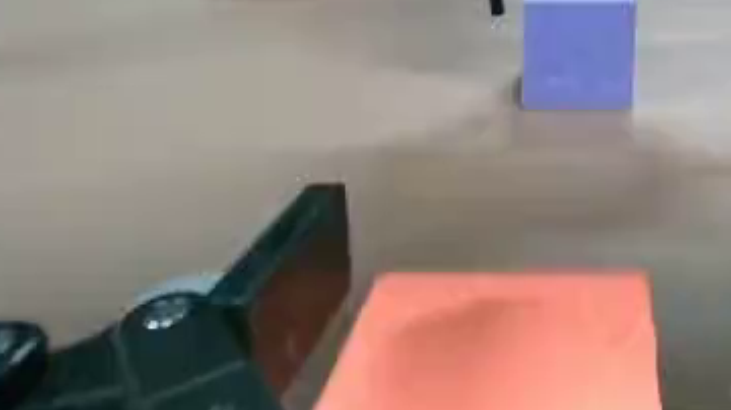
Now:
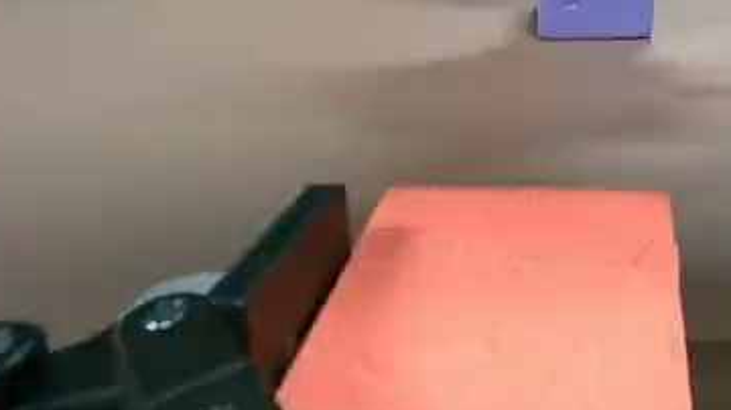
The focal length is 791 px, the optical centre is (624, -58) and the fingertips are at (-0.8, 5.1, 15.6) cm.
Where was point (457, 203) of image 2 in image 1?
[442, 292]
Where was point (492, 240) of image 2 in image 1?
[478, 317]
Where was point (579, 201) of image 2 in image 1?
[560, 283]
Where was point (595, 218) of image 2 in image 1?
[575, 304]
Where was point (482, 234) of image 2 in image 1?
[468, 313]
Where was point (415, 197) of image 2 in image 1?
[404, 282]
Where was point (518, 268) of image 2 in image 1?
[503, 346]
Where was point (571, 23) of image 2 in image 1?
[553, 93]
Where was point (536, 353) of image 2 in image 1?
out of view
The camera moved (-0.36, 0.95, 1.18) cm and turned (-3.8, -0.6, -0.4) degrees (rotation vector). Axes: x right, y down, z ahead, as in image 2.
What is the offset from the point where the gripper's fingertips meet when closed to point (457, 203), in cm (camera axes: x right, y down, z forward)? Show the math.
In image 1: (442, 292)
Lens distortion: small
Without the rotation = (442, 292) rotated by (3.8, 0.6, 0.4) degrees = (453, 229)
Parallax in y = 229 − 203 = 26 px
Pixels from centre = 229 − (-58) = 287 px
Depth = (focal length × move down − pixels from centre × move ahead) / parallax = (791 × 0.95 − 287 × 1.18) / 26 = (751.45 − 338.66) / 26 = 412.79 / 26 = 15.9 cm
Right of the camera = (x − centre x) × depth / focal length = (457 − 624) × 15.9 / 791 = -3.4 cm
Down from the camera = (y − centre y) × depth / focal length = (203 − (-58)) × 15.9 / 791 = 5.2 cm
Offset = (right, down, depth) − fingertips = (-3.4, 5.2, 15.9) − (-0.8, 5.1, 15.6) = (-2.6, 0.1, 0.3) cm
If I closed now, would that point be between the fingertips? maybe
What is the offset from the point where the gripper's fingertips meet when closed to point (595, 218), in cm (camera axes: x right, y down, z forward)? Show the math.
In image 1: (575, 304)
Lens distortion: small
Without the rotation = (575, 304) rotated by (3.8, 0.6, 0.4) degrees = (582, 242)
Parallax in y = 242 − 218 = 24 px
Pixels from centre = 242 − (-58) = 300 px
Depth = (focal length × move down − pixels from centre × move ahead) / parallax = (791 × 0.95 − 300 × 1.18) / 24 = (751.45 − 354) / 24 = 397.45 / 24 = 16.6 cm
Right of the camera = (x − centre x) × depth / focal length = (595 − 624) × 16.6 / 791 = -0.6 cm
Down from the camera = (y − centre y) × depth / focal length = (218 − (-58)) × 16.6 / 791 = 5.8 cm
Offset = (right, down, depth) − fingertips = (-0.6, 5.8, 16.6) − (-0.8, 5.1, 15.6) = (0.2, 0.7, 1.0) cm
If I closed now, would that point be between the fingertips? maybe
